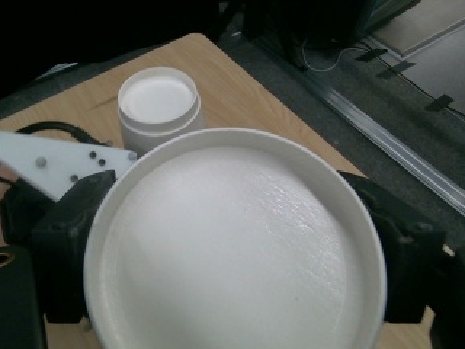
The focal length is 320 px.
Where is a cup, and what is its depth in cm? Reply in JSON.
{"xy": [159, 98], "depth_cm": 24.4}
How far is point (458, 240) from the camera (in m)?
1.04
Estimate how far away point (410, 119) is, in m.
1.29
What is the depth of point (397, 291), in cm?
7.1
